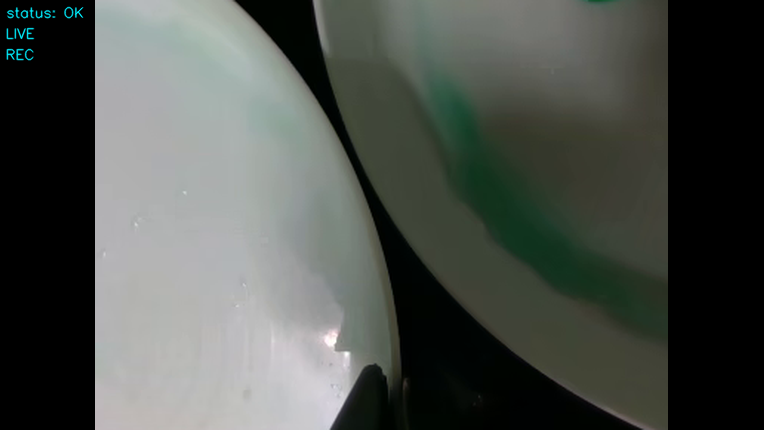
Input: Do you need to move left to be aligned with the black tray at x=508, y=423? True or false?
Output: False
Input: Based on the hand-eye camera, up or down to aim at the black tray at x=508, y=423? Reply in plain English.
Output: Down, as the camera sees it.
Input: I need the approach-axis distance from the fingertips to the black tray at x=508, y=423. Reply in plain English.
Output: Still 0.7 cm.
